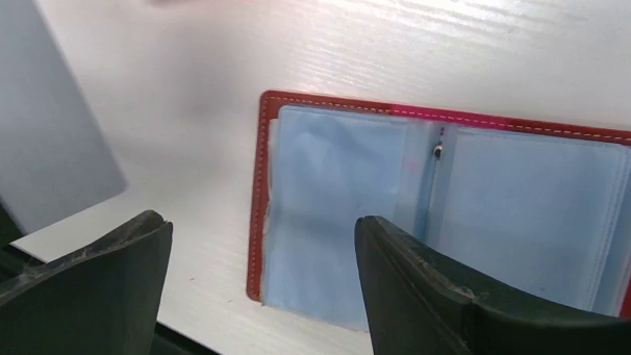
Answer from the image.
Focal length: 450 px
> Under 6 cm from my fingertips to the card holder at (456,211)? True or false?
false
